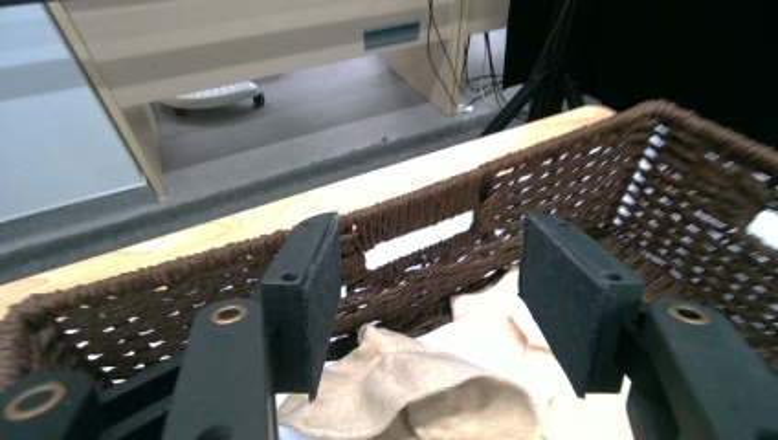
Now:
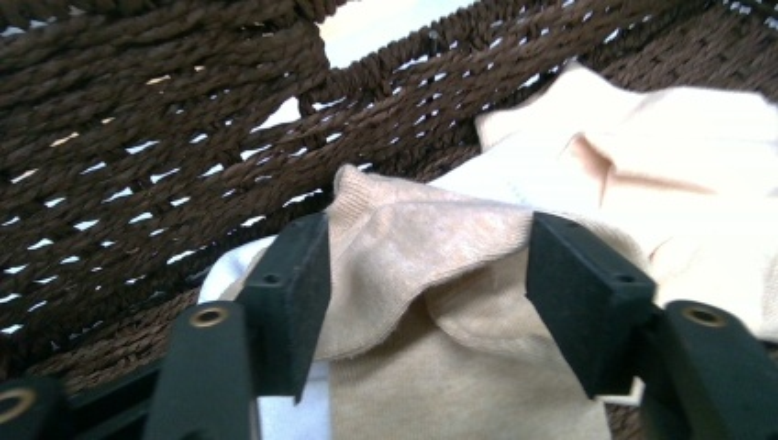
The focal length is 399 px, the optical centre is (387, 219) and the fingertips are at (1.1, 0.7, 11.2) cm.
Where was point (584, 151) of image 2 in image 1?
[513, 327]
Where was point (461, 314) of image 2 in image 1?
[428, 426]
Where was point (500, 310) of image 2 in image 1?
[450, 425]
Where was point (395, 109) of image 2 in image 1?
[400, 293]
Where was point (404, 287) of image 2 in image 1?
[396, 402]
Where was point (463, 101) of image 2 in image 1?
[442, 287]
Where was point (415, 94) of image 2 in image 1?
[412, 285]
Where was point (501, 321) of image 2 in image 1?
[451, 432]
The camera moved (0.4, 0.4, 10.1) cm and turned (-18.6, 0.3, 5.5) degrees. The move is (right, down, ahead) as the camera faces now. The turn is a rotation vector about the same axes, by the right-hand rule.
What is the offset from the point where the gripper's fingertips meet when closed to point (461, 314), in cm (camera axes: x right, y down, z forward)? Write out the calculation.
Same point in image 1: (428, 426)
Lens distortion: small
Without the rotation = (428, 426) rotated by (18.6, -0.3, -5.5) degrees = (434, 277)
Shift in y = 277 - 314 = -37 px
Pixels from centre = 277 - 219 = 58 px
Depth = (focal length × move down - pixels from centre × move ahead) / shift = (399 × 0.4 - 58 × 10.1) / (-37) = (159.6 - 585.8) / (-37) = -426.2 / (-37) = 11.5 cm
Right of the camera = (x - centre x) × depth / focal length = (461 - 387) × 11.5 / 399 = 2.1 cm
Down from the camera = (y - centre y) × depth / focal length = (314 - 219) × 11.5 / 399 = 2.7 cm
From the fingertips = (right, down, depth) - fingertips = (2.1, 2.7, 11.5) - (1.1, 0.7, 11.2) = (1.0, 2.0, 0.3) cm
Between the fingers? no
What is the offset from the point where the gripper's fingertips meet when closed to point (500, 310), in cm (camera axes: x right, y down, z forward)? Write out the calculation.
Same point in image 1: (450, 425)
Lens distortion: small
Without the rotation = (450, 425) rotated by (18.6, -0.3, -5.5) degrees = (453, 274)
Shift in x = 453 - 500 = -47 px
Pixels from centre = 453 - 387 = 66 px
Depth = (focal length × move right - pixels from centre × move ahead) / shift = (399 × 0.4 - 66 × 10.1) / (-47) = (159.6 - 666.6) / (-47) = -507 / (-47) = 10.8 cm
Right of the camera = (x - centre x) × depth / focal length = (500 - 387) × 10.8 / 399 = 3.1 cm
Down from the camera = (y - centre y) × depth / focal length = (310 - 219) × 10.8 / 399 = 2.5 cm
From the fingertips = (right, down, depth) - fingertips = (3.1, 2.5, 10.8) - (1.1, 0.7, 11.2) = (2.0, 1.8, -0.4) cm
Between the fingers? maybe
